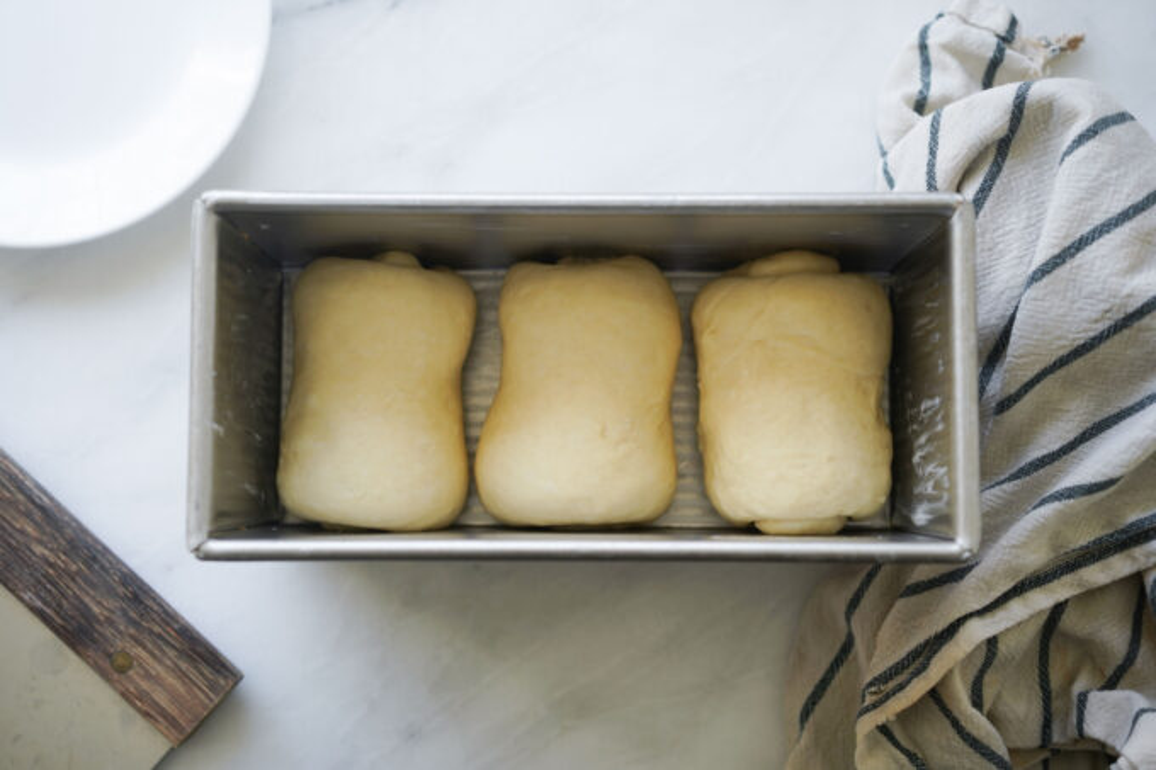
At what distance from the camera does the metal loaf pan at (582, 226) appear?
About 42.7cm.
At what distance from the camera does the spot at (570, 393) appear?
About 43.1cm.
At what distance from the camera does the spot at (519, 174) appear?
About 49.0cm.
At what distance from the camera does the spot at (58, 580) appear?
About 46.5cm.
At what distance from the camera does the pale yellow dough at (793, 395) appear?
About 42.5cm.
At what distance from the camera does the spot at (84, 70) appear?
About 49.4cm.
